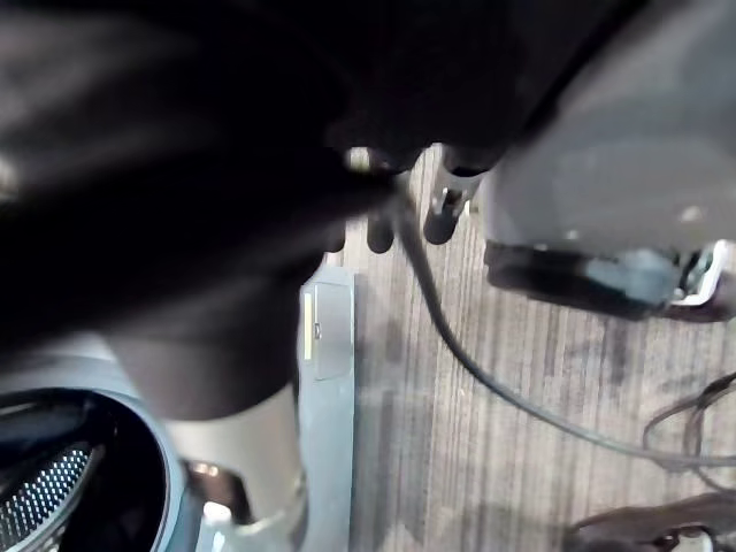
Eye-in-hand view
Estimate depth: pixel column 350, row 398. 24.3 in.
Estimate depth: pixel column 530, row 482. 18.2 in.
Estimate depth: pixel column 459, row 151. 3.4 in.
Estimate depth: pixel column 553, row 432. 17.7 in.
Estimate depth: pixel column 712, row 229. 3.7 in.
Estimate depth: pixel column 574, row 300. 6.8 in.
